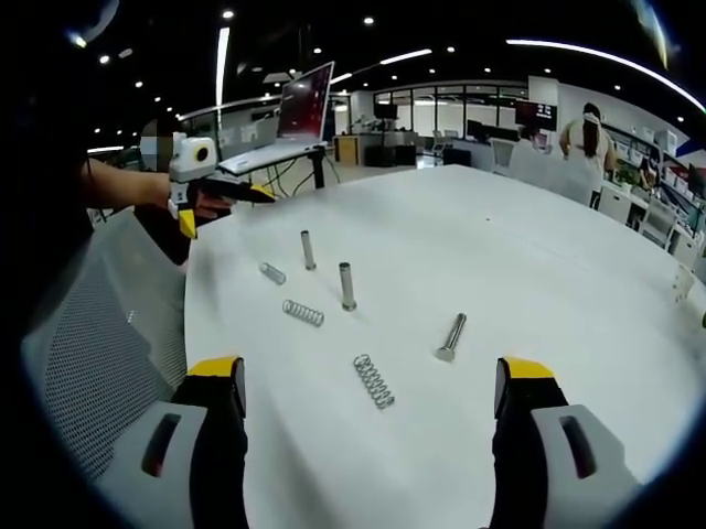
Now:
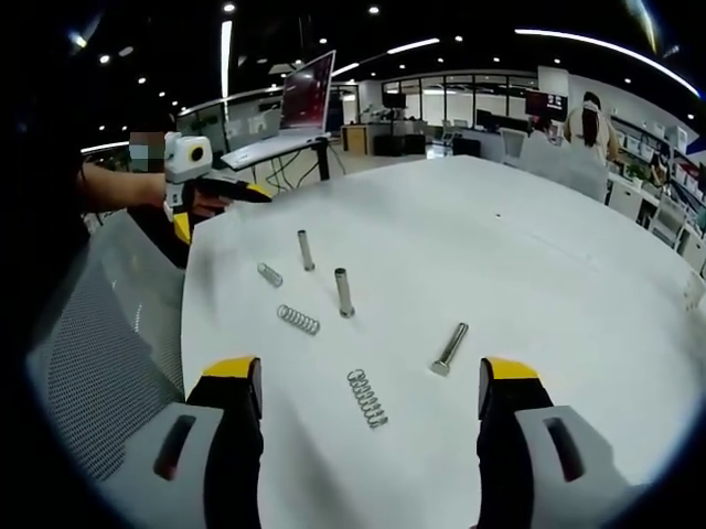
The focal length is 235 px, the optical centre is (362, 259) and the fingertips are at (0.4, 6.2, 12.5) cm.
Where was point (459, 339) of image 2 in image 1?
[459, 328]
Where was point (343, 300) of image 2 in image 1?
[346, 293]
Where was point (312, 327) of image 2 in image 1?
[317, 319]
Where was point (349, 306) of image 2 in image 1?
[351, 300]
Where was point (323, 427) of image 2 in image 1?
[331, 410]
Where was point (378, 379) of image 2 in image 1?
[384, 365]
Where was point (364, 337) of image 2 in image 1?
[367, 328]
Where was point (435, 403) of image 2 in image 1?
[440, 386]
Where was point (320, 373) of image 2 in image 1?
[325, 361]
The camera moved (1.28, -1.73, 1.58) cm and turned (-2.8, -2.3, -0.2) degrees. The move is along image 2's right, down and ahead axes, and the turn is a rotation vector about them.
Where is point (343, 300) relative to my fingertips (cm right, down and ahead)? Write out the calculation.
In image 1: (346, 293)
Lens distortion: small
Corrected for the turn = (346, 293) rotated by (2.8, 2.3, 0.2) degrees = (355, 281)
Parallax in y = 281 − 300 = -19 px
Pixels from centre = 281 − 259 = 22 px
Depth = (focal length × move down − pixels from centre × move ahead) / parallax = (235 × (-1.73) − 22 × 1.58) / (-19) = (-406.55 − 34.76) / (-19) = -441.31 / (-19) = 23.2 cm
Right of the camera = (x − centre x) × depth / focal length = (343 − 362) × 23.2 / 235 = -1.9 cm
Down from the camera = (y − centre y) × depth / focal length = (300 − 259) × 23.2 / 235 = 4.0 cm
Offset = (right, down, depth) − fingertips = (-1.9, 4.0, 23.2) − (0.4, 6.2, 12.5) = (-2.3, -2.2, 10.7) cm
Is that point where the fingertips would close? no
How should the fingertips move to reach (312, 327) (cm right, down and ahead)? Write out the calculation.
In image 1: (317, 319)
Lens distortion: small
Corrected for the turn = (317, 319) rotated by (2.8, 2.3, 0.2) degrees = (327, 306)
Parallax in y = 306 − 327 = -21 px
Pixels from centre = 306 − 259 = 47 px
Depth = (focal length × move down − pixels from centre × move ahead) / parallax = (235 × (-1.73) − 47 × 1.58) / (-21) = (-406.55 − 74.26) / (-21) = -480.81 / (-21) = 22.9 cm
Right of the camera ≈ -5.1 cm
Down from the camera ≈ 7.0 cm
Offset = (right, down, depth) − fingertips = (-5.1, 7.0, 22.9) − (0.4, 6.2, 12.5) = (-5.5, 0.8, 10.4) cm
Is that point where the fingertips would close? no
